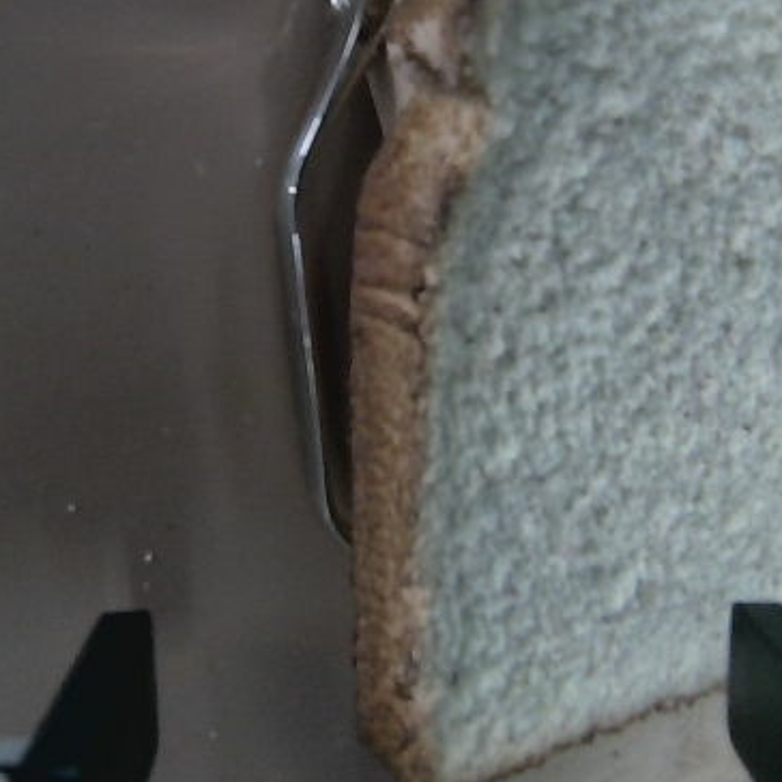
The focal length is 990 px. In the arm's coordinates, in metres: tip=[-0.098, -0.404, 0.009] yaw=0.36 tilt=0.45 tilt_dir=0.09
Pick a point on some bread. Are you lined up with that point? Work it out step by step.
Bread: at (654, 207)
Spot straight below the gripper: (436, 639)
Gap right in the picture ~ 0.027 m
Gap up in the picture ~ 0.070 m
Picture right, in the arm's axes = (cos(yaw), sin(yaw)) = (cos(0.36), sin(0.36)) = (0.936, 0.352)
Picture up, in the arm's axes = (-sin(yaw), cos(yaw)) = (-0.352, 0.936)
Move = gap right * picture right + gap up * picture up = 0.027 * (0.936, 0.352) + 0.070 * (-0.352, 0.936) = (0.001, 0.075) m
Goal = tip + move = (-0.098, -0.404) + (0.001, 0.075) = (-0.097, -0.329) m
Distance to move = sqrt(0.001**2 + 0.075**2) = 0.075 m
Lined up (within 0.02 m)? 0.075 >= 0.02, so no
